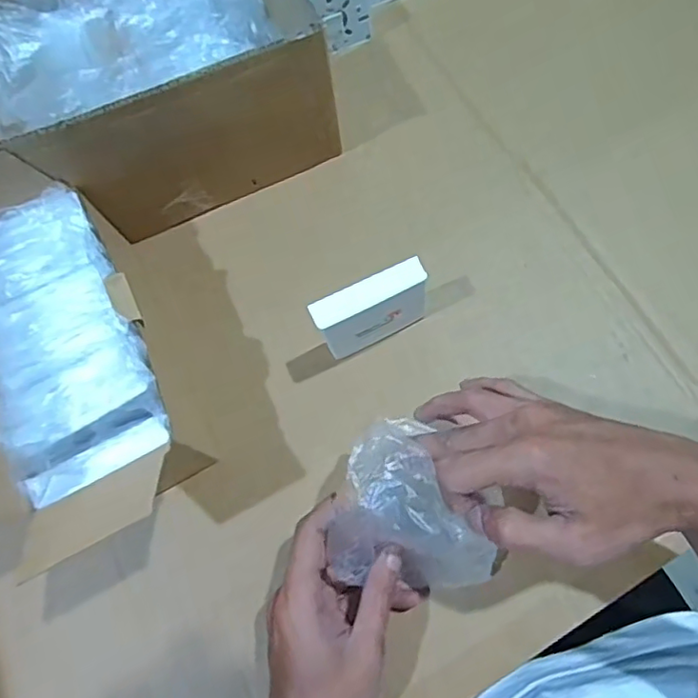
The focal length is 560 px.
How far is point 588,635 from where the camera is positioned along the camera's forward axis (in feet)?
1.561

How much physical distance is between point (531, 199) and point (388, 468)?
30.2 centimetres

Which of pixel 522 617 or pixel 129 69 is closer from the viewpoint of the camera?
pixel 522 617

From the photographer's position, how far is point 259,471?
455 mm

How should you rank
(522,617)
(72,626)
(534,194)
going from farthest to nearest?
(534,194) → (72,626) → (522,617)

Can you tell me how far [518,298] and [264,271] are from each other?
0.227 m

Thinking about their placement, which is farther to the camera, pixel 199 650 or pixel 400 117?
pixel 400 117

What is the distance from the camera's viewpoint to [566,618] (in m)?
0.388

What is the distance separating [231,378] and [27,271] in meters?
0.162

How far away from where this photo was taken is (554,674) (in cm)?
45.1

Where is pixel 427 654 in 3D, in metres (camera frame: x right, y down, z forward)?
(0.056, 0.203, 0.395)

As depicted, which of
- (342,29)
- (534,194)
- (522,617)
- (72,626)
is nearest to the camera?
(522,617)

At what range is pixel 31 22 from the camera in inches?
23.39

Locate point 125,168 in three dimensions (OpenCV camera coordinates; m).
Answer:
(-0.167, -0.141, 0.437)

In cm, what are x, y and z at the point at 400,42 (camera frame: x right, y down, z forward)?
(5.8, -33.6, 57.6)

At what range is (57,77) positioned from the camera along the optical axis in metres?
0.576

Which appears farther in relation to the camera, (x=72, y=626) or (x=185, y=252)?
(x=185, y=252)

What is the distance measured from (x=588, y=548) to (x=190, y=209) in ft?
1.381

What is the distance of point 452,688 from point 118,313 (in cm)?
33.6

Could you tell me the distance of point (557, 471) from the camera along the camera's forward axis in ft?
0.911

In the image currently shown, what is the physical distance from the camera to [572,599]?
1.278 feet

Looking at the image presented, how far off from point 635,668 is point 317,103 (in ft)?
1.736

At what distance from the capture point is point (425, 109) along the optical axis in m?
0.543
